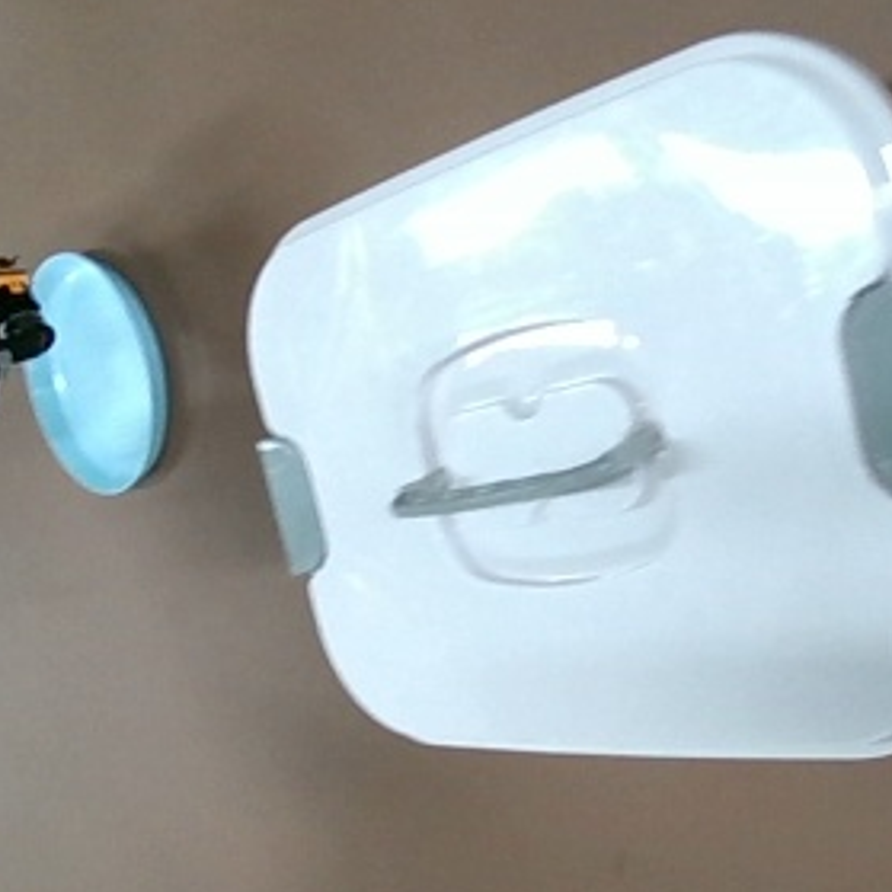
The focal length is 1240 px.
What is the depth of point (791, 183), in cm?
37.5
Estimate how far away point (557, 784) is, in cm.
73.7
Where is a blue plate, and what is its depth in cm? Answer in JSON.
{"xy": [94, 385], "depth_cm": 96.1}
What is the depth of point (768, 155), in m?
0.378
